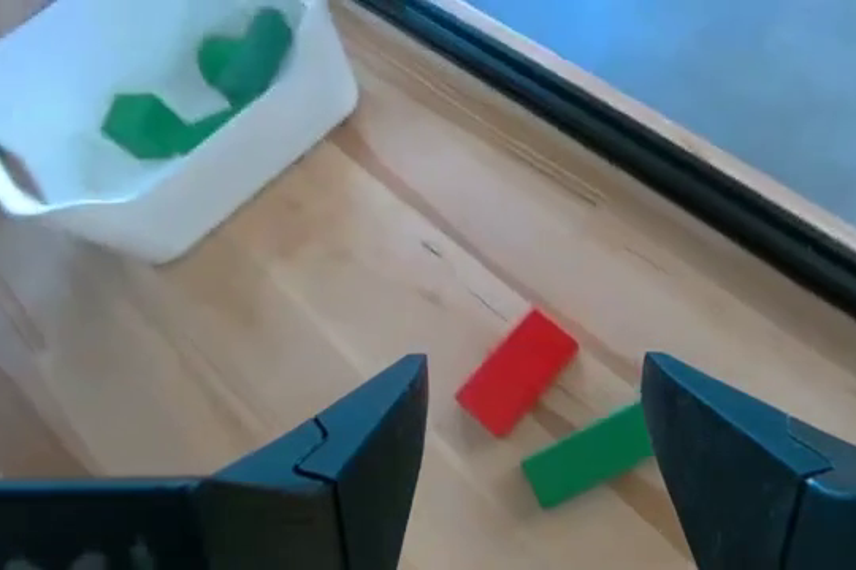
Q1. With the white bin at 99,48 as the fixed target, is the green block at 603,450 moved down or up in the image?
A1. up

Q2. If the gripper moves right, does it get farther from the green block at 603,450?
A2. no

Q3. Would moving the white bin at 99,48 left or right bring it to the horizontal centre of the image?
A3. right

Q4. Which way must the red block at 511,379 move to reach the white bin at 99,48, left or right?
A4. left

